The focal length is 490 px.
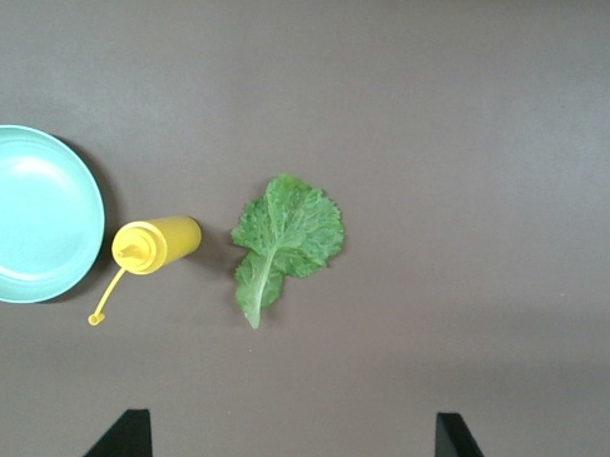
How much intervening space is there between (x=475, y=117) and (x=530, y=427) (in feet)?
1.26

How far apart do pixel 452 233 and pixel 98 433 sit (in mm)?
497

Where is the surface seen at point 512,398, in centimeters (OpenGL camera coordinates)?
(25.6, -21.0, -57.4)

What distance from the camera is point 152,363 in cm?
58.9

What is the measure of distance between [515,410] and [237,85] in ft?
1.68

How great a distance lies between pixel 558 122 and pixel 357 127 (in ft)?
0.76

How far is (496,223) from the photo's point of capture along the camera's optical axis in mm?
558

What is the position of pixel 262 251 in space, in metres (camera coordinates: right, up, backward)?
(-0.047, -0.026, -0.549)

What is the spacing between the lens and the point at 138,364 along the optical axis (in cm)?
59.0

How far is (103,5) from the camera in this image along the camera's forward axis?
55.6 centimetres

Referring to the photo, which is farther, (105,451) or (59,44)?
(59,44)

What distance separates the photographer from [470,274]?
56.4 cm

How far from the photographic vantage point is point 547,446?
22.72 inches

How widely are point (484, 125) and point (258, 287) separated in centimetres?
31.5

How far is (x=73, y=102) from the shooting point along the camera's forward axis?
566 mm

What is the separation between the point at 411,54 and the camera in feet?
1.79

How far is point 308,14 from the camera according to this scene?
54.7cm

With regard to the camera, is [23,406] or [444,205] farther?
[23,406]

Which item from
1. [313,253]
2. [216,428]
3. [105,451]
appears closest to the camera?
[105,451]

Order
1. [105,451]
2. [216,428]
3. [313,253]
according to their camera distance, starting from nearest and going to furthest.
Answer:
[105,451], [313,253], [216,428]

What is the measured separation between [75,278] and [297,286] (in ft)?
0.82

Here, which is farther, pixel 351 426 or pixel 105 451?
pixel 351 426

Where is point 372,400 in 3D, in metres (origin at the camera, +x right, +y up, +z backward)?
(0.083, -0.210, -0.582)
